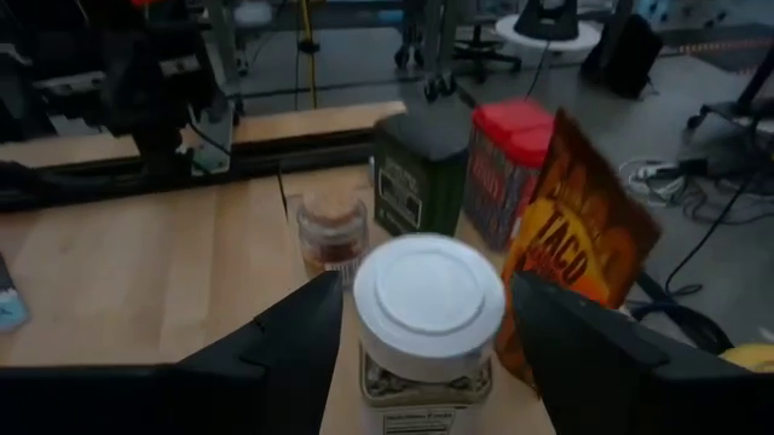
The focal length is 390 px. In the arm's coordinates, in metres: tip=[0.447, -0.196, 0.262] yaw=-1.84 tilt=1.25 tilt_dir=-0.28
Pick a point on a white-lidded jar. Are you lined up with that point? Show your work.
White-lidded jar: at (426, 301)
Spot straight below the gripper: (426, 300)
Error right in the picture: about -0.001 m
Error up in the picture: about 0.000 m
Picture right, in the arm's axes = (cos(yaw), sin(yaw)) = (cos(-1.84), sin(-1.84)) = (-0.266, -0.964)
Picture up, in the arm's axes = (-sin(yaw), cos(yaw)) = (0.964, -0.266)
Move = error right * picture right + error up * picture up = -0.001 * (-0.266, -0.964) + 0.000 * (0.964, -0.266) = (0.000, 0.001) m
Goal = tip + move = (0.447, -0.196) + (0.000, 0.001) = (0.447, -0.195) m
Distance to move = sqrt(0.000^2 + 0.001^2) = 0.001 m
Lined up (within 0.02 m)? 0.001 < 0.02, so yes
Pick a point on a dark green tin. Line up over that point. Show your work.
Dark green tin: at (416, 175)
Spot straight below the gripper: (426, 300)
Error right in the picture: about 0.005 m (measured parallel to the ground, though from here the point appears left of the landing spot)
Error up in the picture: about 0.119 m
Picture right, in the arm's axes = (cos(yaw), sin(yaw)) = (cos(-1.84), sin(-1.84)) = (-0.266, -0.964)
Picture up, in the arm's axes = (-sin(yaw), cos(yaw)) = (0.964, -0.266)
Move = error right * picture right + error up * picture up = 0.005 * (-0.266, -0.964) + 0.119 * (0.964, -0.266) = (0.113, -0.036) m
Goal = tip + move = (0.447, -0.196) + (0.113, -0.036) = (0.560, -0.232) m
Distance to move = sqrt(0.113^2 + (-0.036)^2) = 0.119 m
Lined up already (within 0.02 m)? 0.119 >= 0.02, so no
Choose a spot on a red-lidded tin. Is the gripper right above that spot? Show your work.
Red-lidded tin: at (508, 169)
Spot straight below the gripper: (426, 300)
Error right in the picture: about 0.059 m
Error up in the picture: about 0.124 m
Picture right, in the arm's axes = (cos(yaw), sin(yaw)) = (cos(-1.84), sin(-1.84)) = (-0.266, -0.964)
Picture up, in the arm's axes = (-sin(yaw), cos(yaw)) = (0.964, -0.266)
Move = error right * picture right + error up * picture up = 0.059 * (-0.266, -0.964) + 0.124 * (0.964, -0.266) = (0.104, -0.090) m
Goal = tip + move = (0.447, -0.196) + (0.104, -0.090) = (0.551, -0.286) m
Distance to move = sqrt(0.104^2 + (-0.090)^2) = 0.138 m
Lined up (within 0.02 m)? 0.138 >= 0.02, so no
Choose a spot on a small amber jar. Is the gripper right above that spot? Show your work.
Small amber jar: at (331, 230)
Spot straight below the gripper: (426, 300)
Error right in the picture: about -0.042 m
Error up in the picture: about 0.087 m
Picture right, in the arm's axes = (cos(yaw), sin(yaw)) = (cos(-1.84), sin(-1.84)) = (-0.266, -0.964)
Picture up, in the arm's axes = (-sin(yaw), cos(yaw)) = (0.964, -0.266)
Move = error right * picture right + error up * picture up = -0.042 * (-0.266, -0.964) + 0.087 * (0.964, -0.266) = (0.095, 0.017) m
Goal = tip + move = (0.447, -0.196) + (0.095, 0.017) = (0.542, -0.179) m
Distance to move = sqrt(0.095^2 + 0.017^2) = 0.097 m
Lined up (within 0.02 m)? 0.097 >= 0.02, so no
